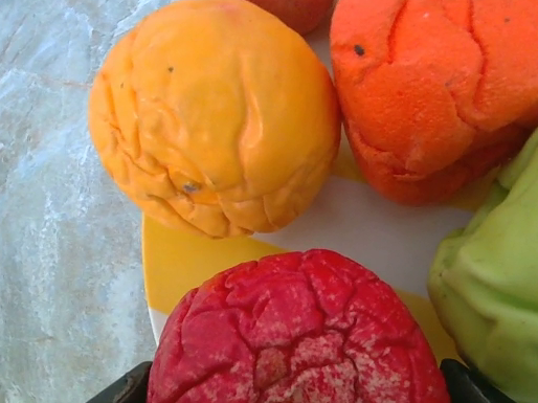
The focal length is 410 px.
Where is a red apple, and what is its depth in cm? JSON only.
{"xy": [298, 379], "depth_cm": 7.2}
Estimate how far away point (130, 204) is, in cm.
16.8
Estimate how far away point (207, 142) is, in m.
0.089
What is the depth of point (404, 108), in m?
0.081
